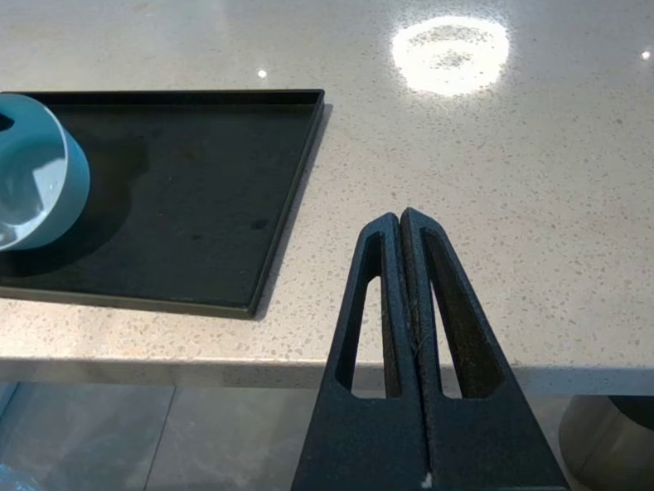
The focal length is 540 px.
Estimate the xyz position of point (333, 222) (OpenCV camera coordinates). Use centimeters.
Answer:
(0.6, -1.7, 40.3)

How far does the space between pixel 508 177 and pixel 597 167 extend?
0.069 metres

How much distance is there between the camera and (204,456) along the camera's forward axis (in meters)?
1.125

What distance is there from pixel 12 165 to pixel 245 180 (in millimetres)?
196

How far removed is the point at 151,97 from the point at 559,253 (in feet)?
1.322

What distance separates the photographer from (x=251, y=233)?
0.403 metres

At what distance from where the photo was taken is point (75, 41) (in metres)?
0.662

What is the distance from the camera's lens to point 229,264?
386mm

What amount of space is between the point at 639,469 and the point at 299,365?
0.798 meters

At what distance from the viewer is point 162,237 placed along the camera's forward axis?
41.5 cm

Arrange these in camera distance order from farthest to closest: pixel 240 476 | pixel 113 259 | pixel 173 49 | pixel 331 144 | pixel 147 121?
1. pixel 240 476
2. pixel 173 49
3. pixel 147 121
4. pixel 331 144
5. pixel 113 259

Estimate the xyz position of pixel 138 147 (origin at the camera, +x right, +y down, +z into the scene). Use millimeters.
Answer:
(-171, -89, 496)

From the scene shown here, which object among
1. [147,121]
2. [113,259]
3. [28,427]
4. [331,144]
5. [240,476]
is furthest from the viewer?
[28,427]

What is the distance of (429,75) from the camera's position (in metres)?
0.511

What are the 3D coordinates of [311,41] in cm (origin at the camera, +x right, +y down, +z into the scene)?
(-1.6, -22.3, 58.5)

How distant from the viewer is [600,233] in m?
0.357

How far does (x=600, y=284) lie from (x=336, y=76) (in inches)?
12.76

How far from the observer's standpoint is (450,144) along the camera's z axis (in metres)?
0.442

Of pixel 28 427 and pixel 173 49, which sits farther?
pixel 28 427

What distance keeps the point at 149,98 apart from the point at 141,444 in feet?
2.891

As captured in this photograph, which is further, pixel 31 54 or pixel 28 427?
pixel 28 427

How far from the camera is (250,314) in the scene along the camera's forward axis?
0.354 meters

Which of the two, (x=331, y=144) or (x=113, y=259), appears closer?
(x=113, y=259)
